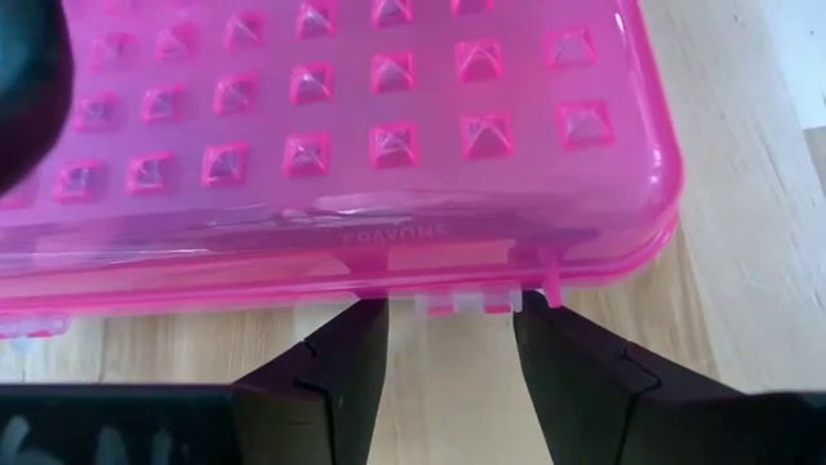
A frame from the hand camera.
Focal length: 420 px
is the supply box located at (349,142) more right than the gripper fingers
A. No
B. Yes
A.
